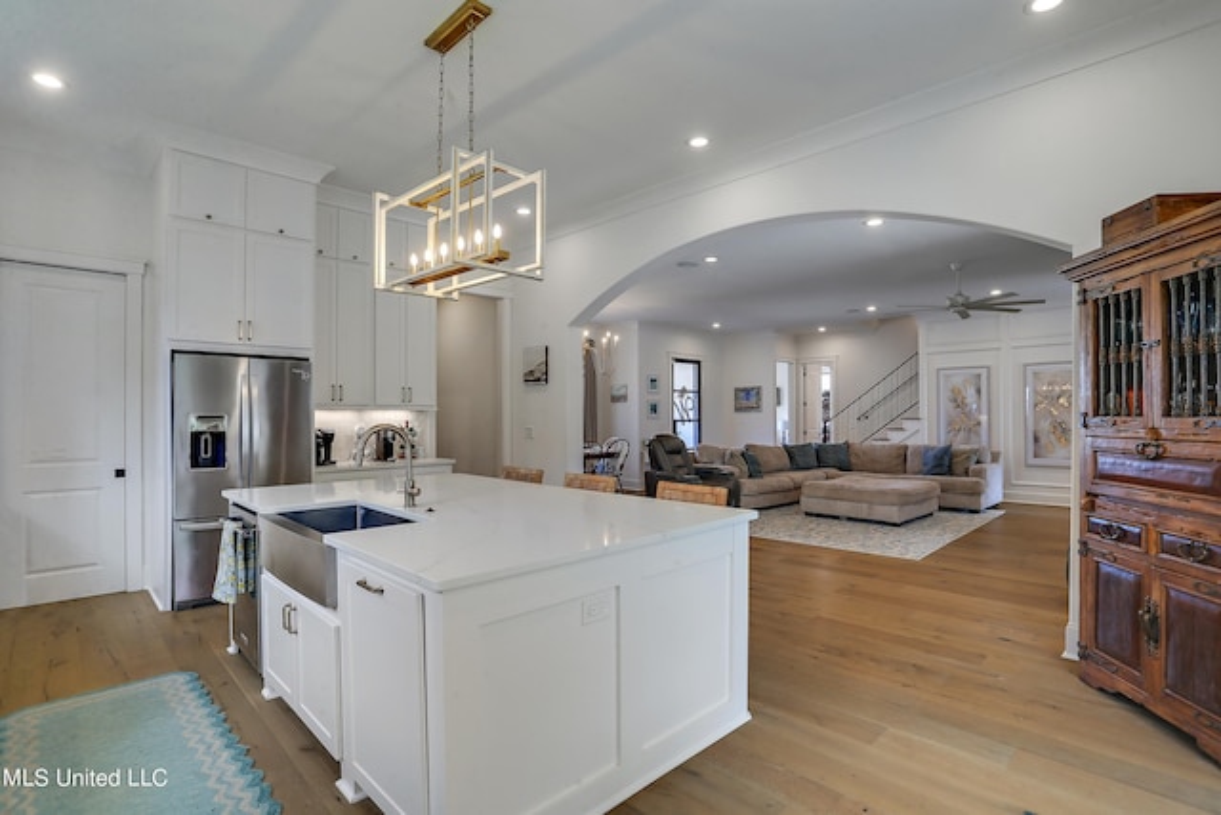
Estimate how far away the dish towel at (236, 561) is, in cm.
288.7
